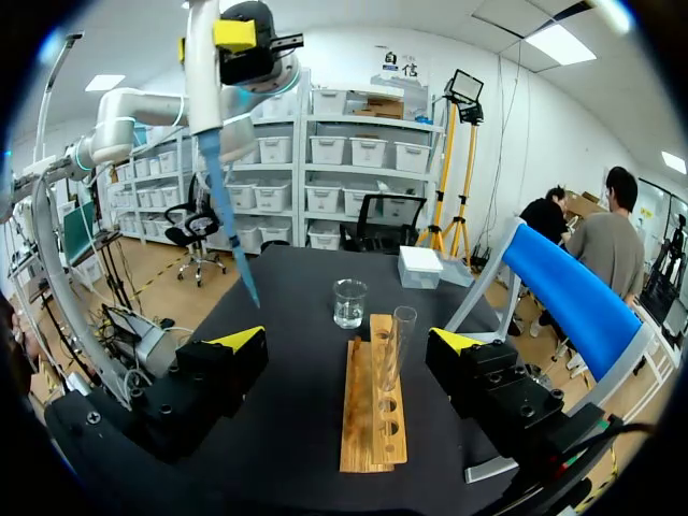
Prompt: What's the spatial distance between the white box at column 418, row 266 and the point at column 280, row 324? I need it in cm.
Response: Approx. 36.6cm

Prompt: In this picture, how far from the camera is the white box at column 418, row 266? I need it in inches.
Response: Approx. 22.4in

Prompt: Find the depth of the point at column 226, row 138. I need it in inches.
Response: Approx. 13.7in

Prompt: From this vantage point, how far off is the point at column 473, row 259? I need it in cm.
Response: Approx. 243.7cm

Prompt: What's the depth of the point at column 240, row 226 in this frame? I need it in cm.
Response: Approx. 209.0cm

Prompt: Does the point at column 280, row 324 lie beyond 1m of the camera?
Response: No

